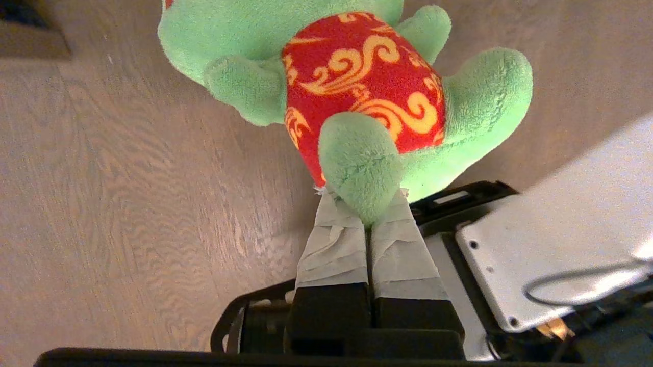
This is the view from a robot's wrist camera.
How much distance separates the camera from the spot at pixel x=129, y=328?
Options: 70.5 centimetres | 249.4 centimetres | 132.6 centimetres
70.5 centimetres
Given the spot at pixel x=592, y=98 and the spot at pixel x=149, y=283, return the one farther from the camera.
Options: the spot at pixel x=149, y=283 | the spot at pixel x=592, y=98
the spot at pixel x=592, y=98
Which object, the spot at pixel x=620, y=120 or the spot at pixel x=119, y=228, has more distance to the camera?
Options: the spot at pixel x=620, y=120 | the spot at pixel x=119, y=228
the spot at pixel x=620, y=120
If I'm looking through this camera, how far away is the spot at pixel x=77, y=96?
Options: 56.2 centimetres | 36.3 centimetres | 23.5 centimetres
56.2 centimetres
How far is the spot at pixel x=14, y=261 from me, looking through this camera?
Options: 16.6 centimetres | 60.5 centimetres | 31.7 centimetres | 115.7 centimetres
60.5 centimetres
